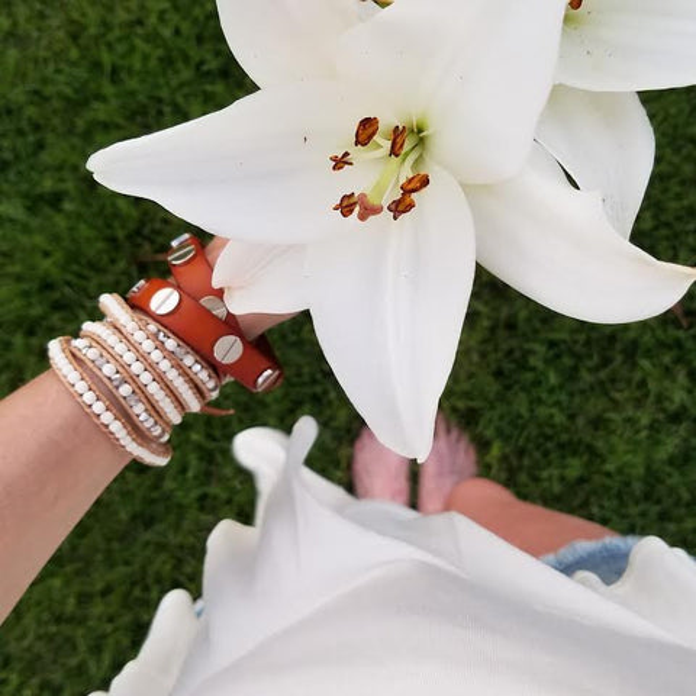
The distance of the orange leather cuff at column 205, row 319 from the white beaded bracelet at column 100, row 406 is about 57mm.
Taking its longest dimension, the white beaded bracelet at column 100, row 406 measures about 67mm.
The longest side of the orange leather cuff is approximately 71mm.
